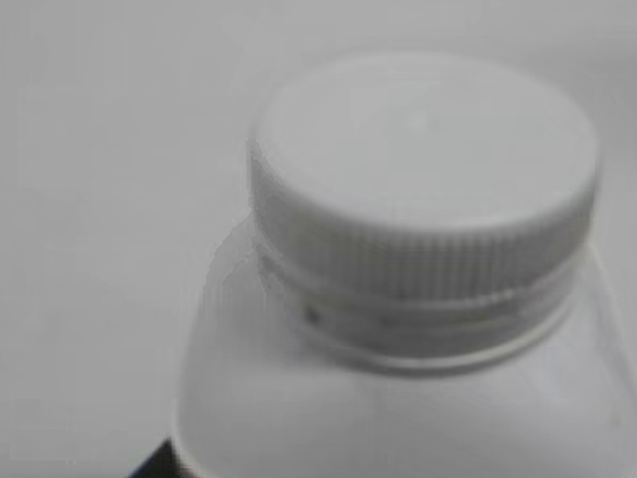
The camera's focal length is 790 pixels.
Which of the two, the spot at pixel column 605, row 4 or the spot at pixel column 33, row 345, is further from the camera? The spot at pixel column 605, row 4
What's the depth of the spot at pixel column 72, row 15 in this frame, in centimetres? 40.5 centimetres
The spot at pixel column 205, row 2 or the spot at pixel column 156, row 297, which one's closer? The spot at pixel column 156, row 297
